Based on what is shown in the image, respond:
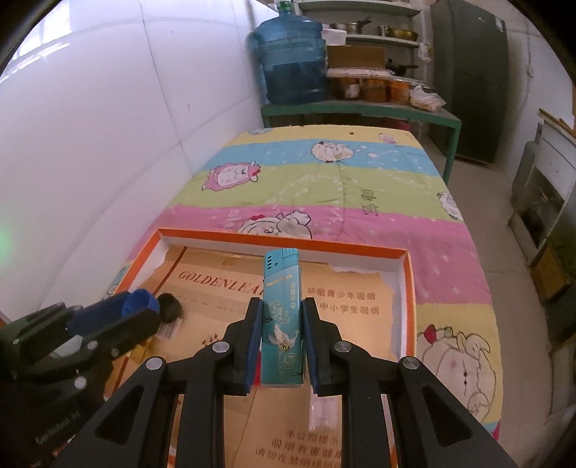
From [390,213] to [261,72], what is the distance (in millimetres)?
832

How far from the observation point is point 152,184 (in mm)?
340

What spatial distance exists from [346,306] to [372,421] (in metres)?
0.151

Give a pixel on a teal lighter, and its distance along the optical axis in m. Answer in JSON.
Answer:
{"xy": [282, 316], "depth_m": 0.114}

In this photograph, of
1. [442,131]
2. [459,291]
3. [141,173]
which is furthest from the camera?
[442,131]

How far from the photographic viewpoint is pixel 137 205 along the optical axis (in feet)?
1.025

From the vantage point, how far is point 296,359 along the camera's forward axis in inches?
3.95

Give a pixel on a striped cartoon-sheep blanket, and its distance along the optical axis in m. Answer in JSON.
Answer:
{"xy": [342, 179], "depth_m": 0.332}

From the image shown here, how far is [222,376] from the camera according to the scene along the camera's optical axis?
0.221 feet

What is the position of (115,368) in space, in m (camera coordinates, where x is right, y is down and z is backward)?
(-0.186, 0.135, -0.164)

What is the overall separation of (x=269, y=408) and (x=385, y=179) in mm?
345

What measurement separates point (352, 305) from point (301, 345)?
98 mm

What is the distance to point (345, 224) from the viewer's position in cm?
26.3

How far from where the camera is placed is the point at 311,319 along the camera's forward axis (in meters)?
0.098

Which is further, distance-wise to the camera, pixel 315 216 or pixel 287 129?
pixel 287 129

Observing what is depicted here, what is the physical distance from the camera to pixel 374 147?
40.6cm

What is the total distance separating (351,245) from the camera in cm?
20.0

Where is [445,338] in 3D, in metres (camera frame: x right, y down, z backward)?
(0.148, 0.084, -0.150)

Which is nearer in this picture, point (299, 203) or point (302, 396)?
point (302, 396)
